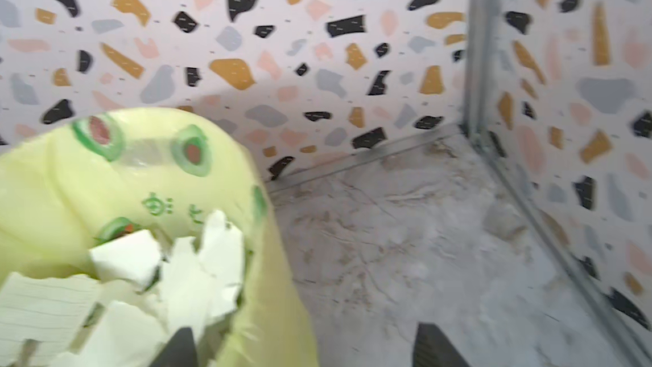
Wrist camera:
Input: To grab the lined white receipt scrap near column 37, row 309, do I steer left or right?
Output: left
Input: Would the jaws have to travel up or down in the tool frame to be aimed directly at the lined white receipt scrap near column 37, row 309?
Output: down
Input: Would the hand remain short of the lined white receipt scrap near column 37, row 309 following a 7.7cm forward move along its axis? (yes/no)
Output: yes
